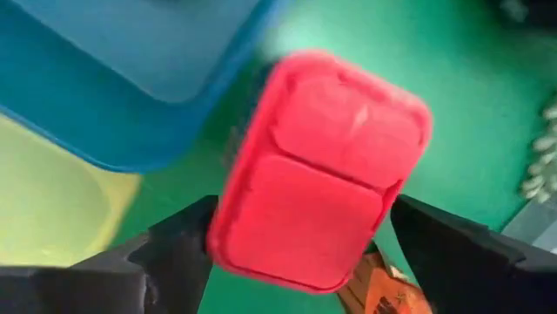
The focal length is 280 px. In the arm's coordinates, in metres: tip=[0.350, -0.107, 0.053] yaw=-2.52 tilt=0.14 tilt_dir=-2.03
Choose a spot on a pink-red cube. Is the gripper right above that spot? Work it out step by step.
Pink-red cube: pixel (318, 170)
Spot straight below the gripper: (310, 206)
Gap right in the image ≈ -0.006 m (measured parallel to the ground, though from here the point appears right of the landing spot)
Gap up in the image ≈ 0.026 m
Image right, in the arm's axes = (cos(yaw), sin(yaw)) = (cos(-2.52), sin(-2.52)) = (-0.813, -0.582)
Image up, in the arm's axes = (-sin(yaw), cos(yaw)) = (0.582, -0.813)
Move = gap right × image right + gap up × image up = -0.006 × (-0.813, -0.582) + 0.026 × (0.582, -0.813) = (0.020, -0.018) m
Goal = tip + move = (0.350, -0.107) + (0.020, -0.018) = (0.370, -0.125) m
Length of the move = √(0.020² + (-0.018)²) = 0.027 m
Lined up (within 0.02 m)? 0.027 ≥ 0.02, so no
